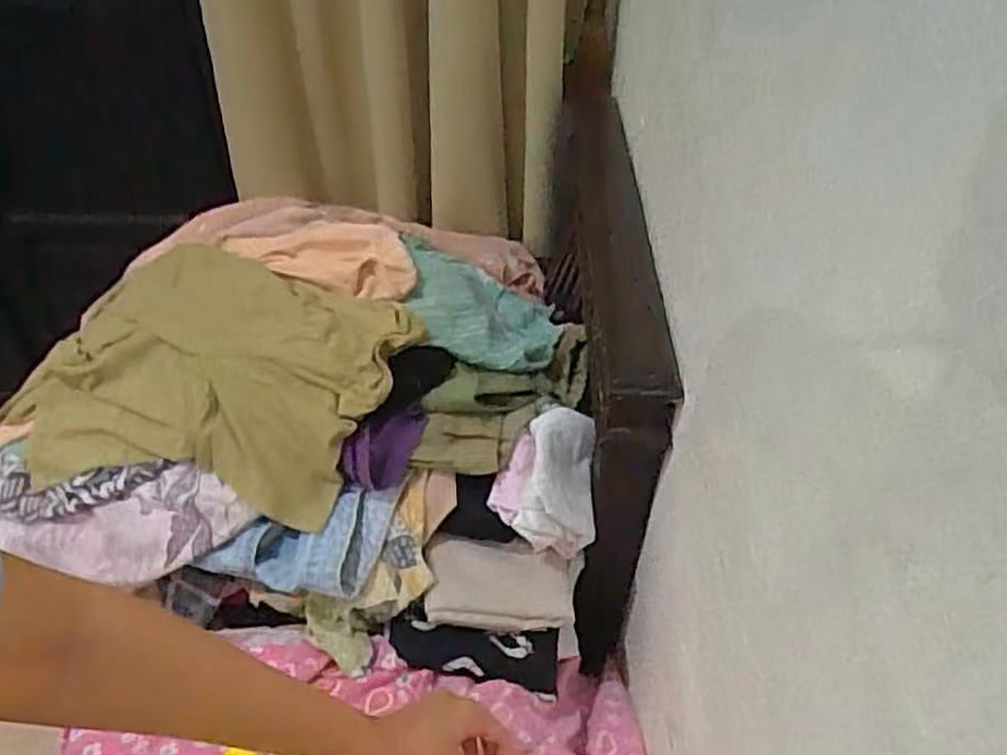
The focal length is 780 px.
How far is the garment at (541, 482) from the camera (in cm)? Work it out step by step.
Opposite edges: (562, 406), (563, 558)
Physical size ≈ 14.8 cm
Size in the image = √((563 − 562)² + (558 − 406)²) = 152 px
Distance = focal length × physical size ÷ size in the image = 780 × 14.8 ÷ 152 = 75.9 cm
